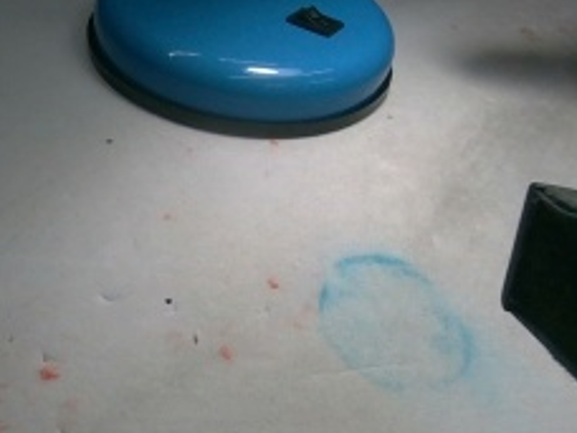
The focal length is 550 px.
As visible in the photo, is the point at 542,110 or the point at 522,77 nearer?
the point at 542,110

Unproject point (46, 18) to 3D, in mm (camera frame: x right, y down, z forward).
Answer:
(-116, -96, 252)

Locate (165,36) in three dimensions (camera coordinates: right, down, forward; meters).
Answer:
(-0.048, -0.070, 0.211)

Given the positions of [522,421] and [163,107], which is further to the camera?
[163,107]

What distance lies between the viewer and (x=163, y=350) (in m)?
0.140

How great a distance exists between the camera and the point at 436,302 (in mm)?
176

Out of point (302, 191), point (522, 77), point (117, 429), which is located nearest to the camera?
point (117, 429)

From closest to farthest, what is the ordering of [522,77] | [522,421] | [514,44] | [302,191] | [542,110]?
1. [522,421]
2. [302,191]
3. [542,110]
4. [522,77]
5. [514,44]

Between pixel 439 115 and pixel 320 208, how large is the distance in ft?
0.313

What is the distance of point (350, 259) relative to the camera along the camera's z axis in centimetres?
18.1

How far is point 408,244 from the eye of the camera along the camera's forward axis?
19.3 centimetres

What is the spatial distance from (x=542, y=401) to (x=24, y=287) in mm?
146

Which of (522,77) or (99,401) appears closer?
(99,401)

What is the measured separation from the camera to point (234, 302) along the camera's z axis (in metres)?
0.157

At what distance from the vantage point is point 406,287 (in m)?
0.178

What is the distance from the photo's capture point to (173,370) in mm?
136

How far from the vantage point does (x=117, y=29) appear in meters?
0.214

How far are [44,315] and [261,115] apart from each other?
0.114 m

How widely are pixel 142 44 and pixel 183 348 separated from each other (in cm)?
12.5

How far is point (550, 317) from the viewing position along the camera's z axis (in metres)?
0.079

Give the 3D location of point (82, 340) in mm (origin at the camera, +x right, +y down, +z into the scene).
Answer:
(-54, 32, 136)

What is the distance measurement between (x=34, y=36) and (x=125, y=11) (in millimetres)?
52
